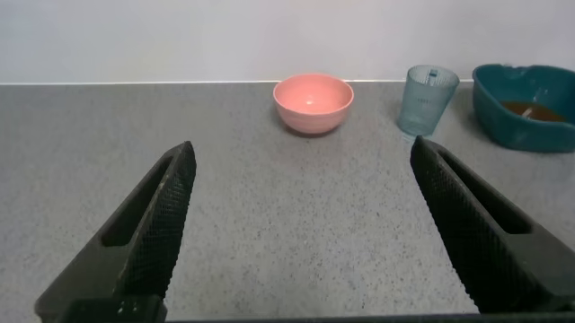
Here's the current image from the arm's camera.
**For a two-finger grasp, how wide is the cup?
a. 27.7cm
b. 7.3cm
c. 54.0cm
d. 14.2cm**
b. 7.3cm

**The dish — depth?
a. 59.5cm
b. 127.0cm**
a. 59.5cm

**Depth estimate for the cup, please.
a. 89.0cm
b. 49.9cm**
b. 49.9cm

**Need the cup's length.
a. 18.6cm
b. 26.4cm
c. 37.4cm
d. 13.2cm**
d. 13.2cm

